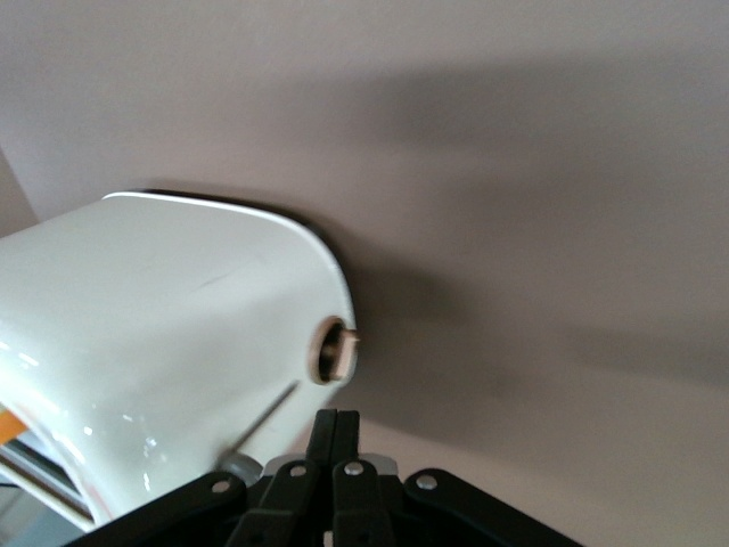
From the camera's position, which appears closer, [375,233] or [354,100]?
[354,100]

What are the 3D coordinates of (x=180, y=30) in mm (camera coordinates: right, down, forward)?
(-106, -137, 244)

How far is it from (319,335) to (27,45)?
302 millimetres

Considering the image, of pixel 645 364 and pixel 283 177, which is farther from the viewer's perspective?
pixel 283 177

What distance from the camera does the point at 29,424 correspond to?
0.16 meters

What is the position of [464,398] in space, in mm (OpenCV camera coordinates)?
(60, 79, 278)

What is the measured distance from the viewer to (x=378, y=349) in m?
0.29

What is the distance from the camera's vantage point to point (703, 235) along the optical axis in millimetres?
174

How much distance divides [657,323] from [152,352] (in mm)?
219

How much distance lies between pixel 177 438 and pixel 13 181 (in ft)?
1.31

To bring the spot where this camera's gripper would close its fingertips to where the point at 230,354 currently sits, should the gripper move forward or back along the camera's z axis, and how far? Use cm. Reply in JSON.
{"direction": "forward", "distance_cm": 3.7}

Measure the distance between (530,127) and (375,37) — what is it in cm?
8.0

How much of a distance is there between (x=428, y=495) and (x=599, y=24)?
0.17 m

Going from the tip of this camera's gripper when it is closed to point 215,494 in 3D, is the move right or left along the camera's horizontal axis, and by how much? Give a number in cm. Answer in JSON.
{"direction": "left", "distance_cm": 2.5}

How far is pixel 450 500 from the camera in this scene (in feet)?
0.31

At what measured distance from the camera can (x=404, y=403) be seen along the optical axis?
30.8cm

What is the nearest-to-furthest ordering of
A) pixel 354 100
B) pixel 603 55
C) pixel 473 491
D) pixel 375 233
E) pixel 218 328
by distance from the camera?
1. pixel 473 491
2. pixel 603 55
3. pixel 218 328
4. pixel 354 100
5. pixel 375 233

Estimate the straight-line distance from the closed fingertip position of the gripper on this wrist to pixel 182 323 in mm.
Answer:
83

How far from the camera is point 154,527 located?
0.287 ft

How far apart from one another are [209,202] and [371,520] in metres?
0.24

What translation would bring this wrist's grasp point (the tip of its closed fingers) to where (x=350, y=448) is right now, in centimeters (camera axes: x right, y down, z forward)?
(0.4, -0.4, -3.2)

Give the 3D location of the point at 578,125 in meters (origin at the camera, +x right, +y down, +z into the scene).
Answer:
(0.084, -0.060, 0.176)

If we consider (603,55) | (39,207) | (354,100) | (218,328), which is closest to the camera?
(603,55)

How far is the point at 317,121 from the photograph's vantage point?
23.1 cm

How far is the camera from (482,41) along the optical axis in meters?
0.18

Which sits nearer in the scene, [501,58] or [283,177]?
[501,58]

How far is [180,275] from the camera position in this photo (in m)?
0.21
